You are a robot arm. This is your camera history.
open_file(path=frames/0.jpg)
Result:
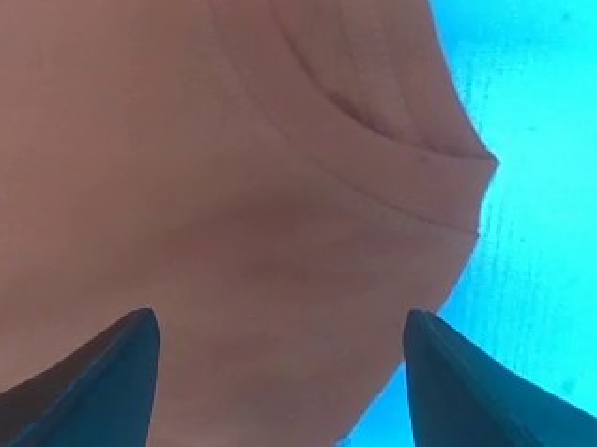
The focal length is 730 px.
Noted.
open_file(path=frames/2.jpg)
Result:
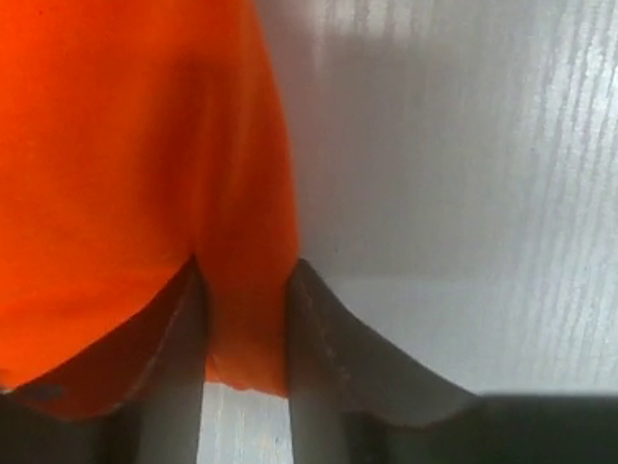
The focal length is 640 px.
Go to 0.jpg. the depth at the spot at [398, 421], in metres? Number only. 0.238
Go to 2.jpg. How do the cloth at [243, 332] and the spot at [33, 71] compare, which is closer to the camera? spot at [33, 71]
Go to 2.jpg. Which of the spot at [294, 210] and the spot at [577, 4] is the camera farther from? spot at [294, 210]
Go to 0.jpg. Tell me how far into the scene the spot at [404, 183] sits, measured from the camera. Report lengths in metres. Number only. 0.225
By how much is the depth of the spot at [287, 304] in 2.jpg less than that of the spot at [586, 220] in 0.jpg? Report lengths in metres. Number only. 0.089
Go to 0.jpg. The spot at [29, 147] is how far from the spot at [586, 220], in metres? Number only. 0.177
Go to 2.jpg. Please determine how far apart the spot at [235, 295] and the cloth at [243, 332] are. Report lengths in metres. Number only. 0.010
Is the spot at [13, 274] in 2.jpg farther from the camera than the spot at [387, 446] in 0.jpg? No.
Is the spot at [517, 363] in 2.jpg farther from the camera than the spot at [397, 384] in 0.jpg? No.
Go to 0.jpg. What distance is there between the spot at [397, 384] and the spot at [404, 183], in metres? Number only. 0.065
